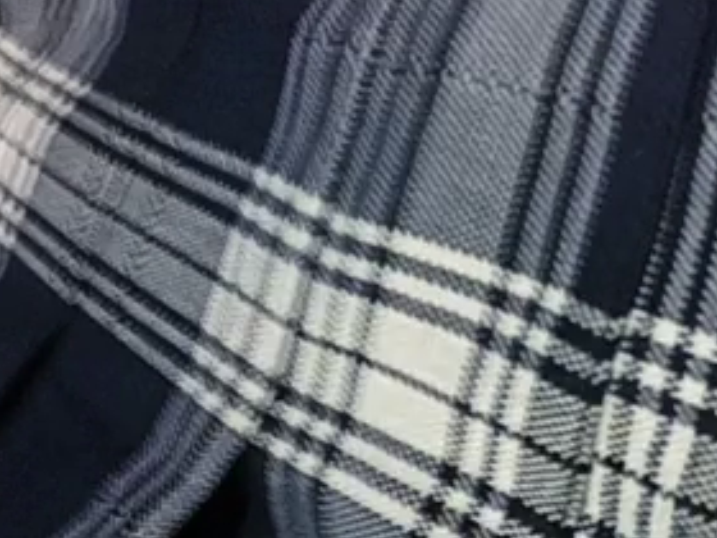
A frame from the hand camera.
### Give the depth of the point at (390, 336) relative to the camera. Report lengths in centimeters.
12.0

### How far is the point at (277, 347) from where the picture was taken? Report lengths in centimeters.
13.2

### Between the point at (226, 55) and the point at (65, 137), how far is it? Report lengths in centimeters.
4.5

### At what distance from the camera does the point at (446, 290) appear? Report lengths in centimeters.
11.6

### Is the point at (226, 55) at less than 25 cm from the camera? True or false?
true

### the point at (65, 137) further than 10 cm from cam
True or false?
true

